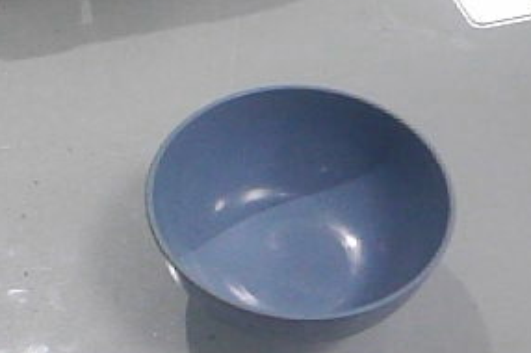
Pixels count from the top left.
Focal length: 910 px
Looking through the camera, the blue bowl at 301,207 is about 456mm away.
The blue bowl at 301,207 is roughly 131mm across.
